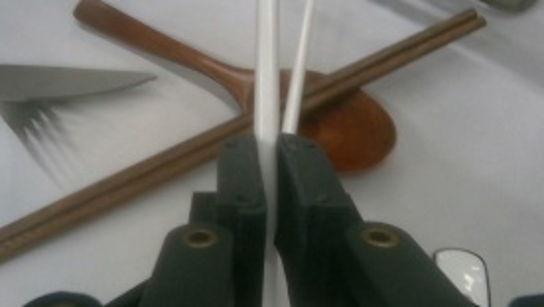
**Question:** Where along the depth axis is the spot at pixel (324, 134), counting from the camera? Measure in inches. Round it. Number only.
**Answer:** 7

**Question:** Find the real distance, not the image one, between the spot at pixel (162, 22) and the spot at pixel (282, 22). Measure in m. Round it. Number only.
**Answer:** 0.06

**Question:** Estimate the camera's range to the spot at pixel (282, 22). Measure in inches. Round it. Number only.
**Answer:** 8

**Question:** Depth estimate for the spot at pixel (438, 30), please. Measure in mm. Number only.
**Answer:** 175

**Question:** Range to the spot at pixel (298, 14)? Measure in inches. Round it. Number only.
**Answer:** 8

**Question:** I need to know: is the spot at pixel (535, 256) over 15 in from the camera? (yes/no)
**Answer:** No.

